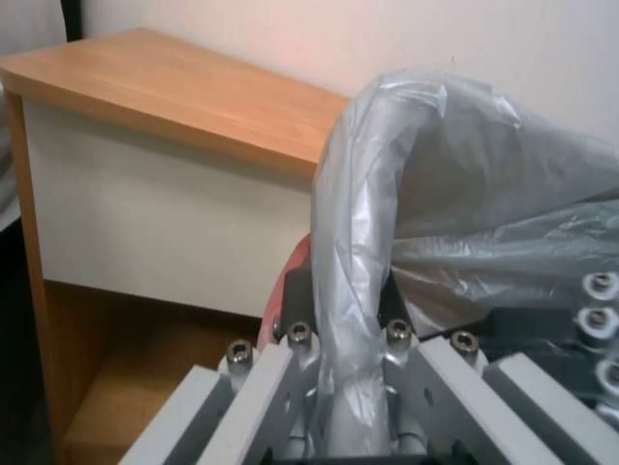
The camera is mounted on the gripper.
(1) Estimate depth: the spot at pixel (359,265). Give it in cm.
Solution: approximately 11.1 cm
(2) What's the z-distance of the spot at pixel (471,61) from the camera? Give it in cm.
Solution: approximately 61.7 cm
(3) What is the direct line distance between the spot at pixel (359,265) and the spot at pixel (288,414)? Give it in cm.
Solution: approximately 4.4 cm
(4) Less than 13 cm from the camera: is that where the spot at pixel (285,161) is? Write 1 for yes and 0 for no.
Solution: 0
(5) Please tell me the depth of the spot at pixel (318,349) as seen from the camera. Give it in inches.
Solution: approximately 4.1 in
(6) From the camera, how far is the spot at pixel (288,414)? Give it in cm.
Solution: approximately 9.0 cm
